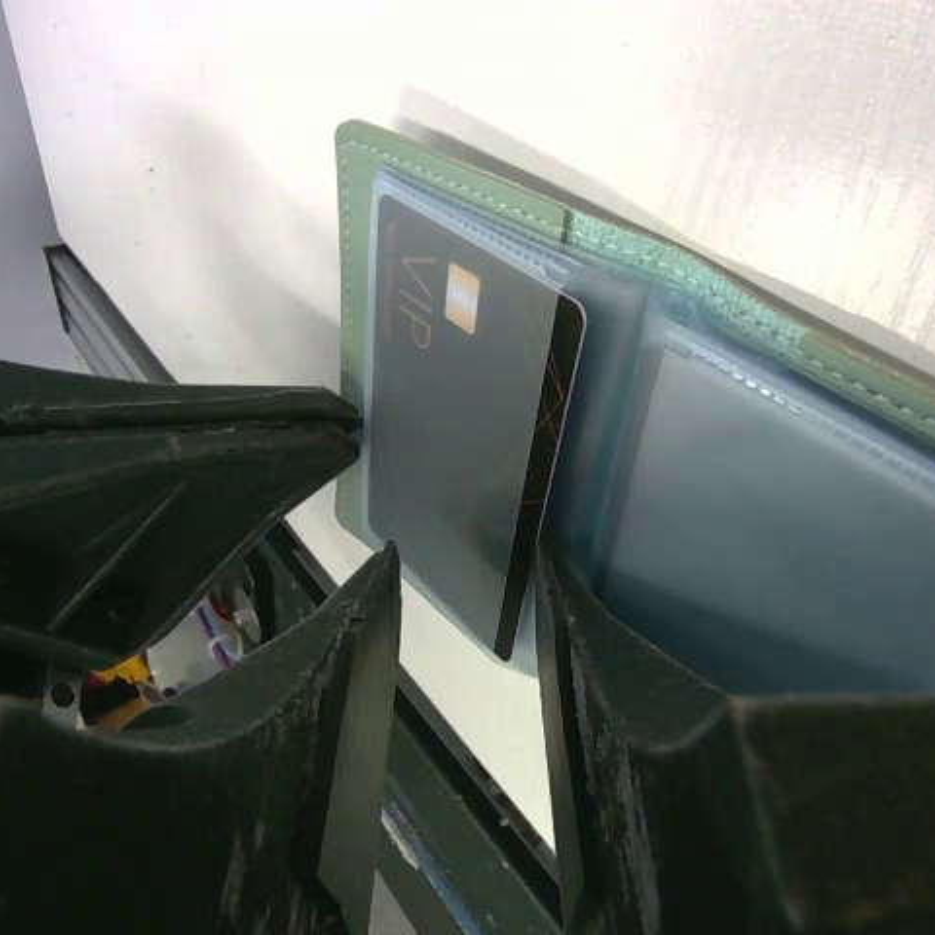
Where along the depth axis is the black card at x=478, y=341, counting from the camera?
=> ~5.3 in.
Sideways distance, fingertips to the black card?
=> 0.1 in right.
